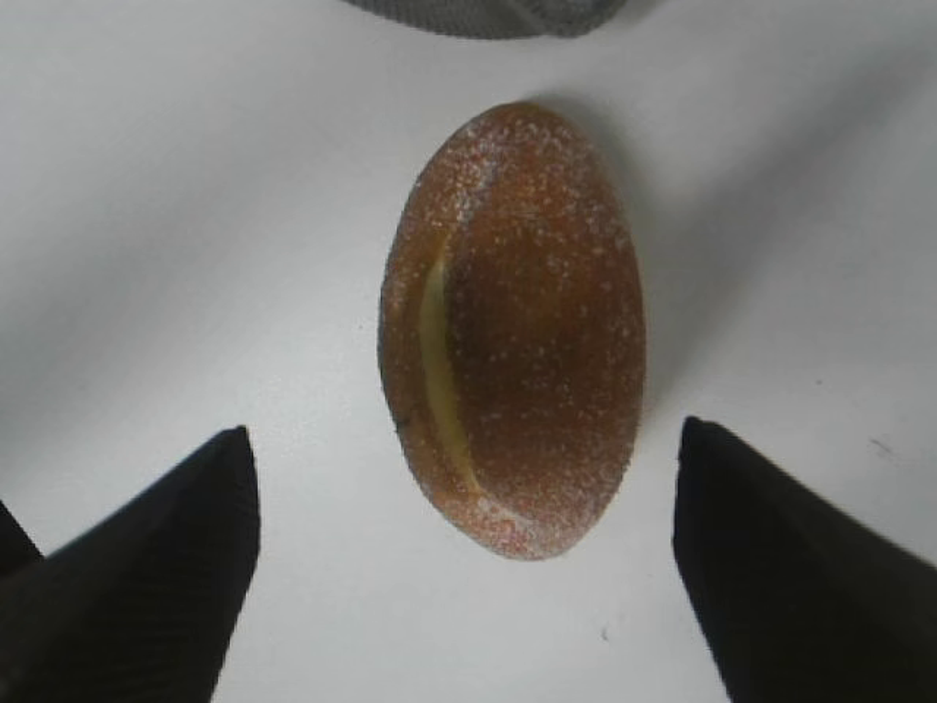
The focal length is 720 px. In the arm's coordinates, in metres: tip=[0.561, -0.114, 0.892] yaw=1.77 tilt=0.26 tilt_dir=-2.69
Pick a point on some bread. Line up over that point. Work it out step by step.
Bread: at (513, 333)
Spot straight below the gripper: (472, 414)
Offset right in the picture: about 0.009 m
Offset up in the picture: about 0.018 m
Picture right, in the arm's axes = (cos(yaw), sin(yaw)) = (cos(1.77), sin(1.77)) = (-0.198, 0.980)
Picture up, in the arm's axes = (-sin(yaw), cos(yaw)) = (-0.980, -0.198)
Move = offset right * picture right + offset up * picture up = 0.009 * (-0.198, 0.980) + 0.018 * (-0.980, -0.198) = (-0.019, 0.005) m
Target = tip + move = (0.561, -0.114) + (-0.019, 0.005) = (0.542, -0.109) m
Length of the move = sqrt((-0.019)^2 + 0.005^2) = 0.01965 m
Lined up already (within 0.02 m)? 0.01965 < 0.02, so yes
